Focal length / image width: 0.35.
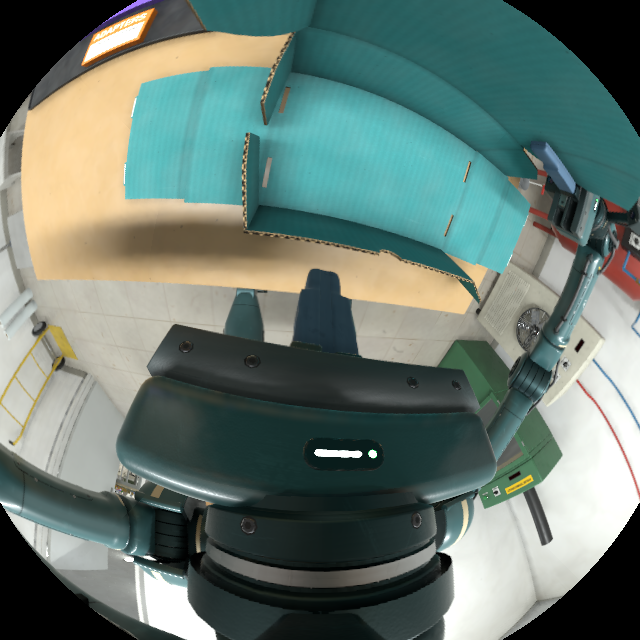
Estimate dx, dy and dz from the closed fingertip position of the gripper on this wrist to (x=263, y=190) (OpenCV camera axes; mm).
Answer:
(-57, -104, 40)

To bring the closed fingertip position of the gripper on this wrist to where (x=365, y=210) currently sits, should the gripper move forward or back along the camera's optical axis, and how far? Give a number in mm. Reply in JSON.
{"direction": "forward", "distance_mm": 68}

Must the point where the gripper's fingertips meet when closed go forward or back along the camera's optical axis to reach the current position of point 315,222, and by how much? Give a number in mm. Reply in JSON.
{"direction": "forward", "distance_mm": 38}

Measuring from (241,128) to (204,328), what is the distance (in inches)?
50.38

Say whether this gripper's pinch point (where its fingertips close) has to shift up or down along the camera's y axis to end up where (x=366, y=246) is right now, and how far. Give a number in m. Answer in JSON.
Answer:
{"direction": "up", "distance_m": 0.035}

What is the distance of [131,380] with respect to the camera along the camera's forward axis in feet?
4.702

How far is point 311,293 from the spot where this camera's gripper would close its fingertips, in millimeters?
37

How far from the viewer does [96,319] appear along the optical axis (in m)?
1.030

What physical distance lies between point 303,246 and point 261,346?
0.197m

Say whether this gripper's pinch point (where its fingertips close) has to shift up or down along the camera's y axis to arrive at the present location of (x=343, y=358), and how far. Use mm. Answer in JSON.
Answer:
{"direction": "down", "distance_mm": 38}

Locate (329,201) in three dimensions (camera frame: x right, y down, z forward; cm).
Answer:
(1.0, -12.3, 20.8)

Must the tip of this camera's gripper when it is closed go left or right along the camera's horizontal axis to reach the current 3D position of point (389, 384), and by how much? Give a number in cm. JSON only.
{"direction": "right", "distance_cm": 2.0}

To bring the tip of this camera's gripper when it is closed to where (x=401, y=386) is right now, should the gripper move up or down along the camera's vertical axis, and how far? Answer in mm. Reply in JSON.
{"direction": "down", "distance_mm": 46}

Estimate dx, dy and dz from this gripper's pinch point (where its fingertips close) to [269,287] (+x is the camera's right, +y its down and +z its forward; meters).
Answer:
(-0.063, -0.014, 0.114)

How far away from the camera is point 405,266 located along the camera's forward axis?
272 mm

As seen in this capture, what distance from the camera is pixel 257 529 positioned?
0.025 metres

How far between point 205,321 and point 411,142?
1312 millimetres

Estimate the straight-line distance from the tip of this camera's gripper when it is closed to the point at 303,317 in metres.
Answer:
0.057

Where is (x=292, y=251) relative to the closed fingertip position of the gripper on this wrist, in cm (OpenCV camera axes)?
(-3.2, -5.2, 9.1)

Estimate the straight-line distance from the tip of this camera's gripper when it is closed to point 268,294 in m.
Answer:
1.059
